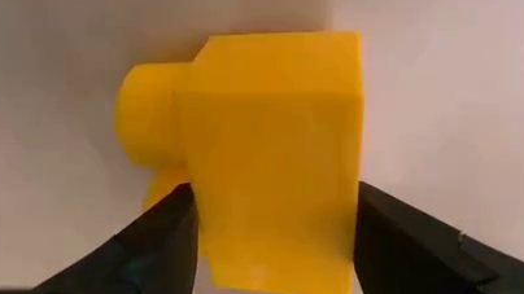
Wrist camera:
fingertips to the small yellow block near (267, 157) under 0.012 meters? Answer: No
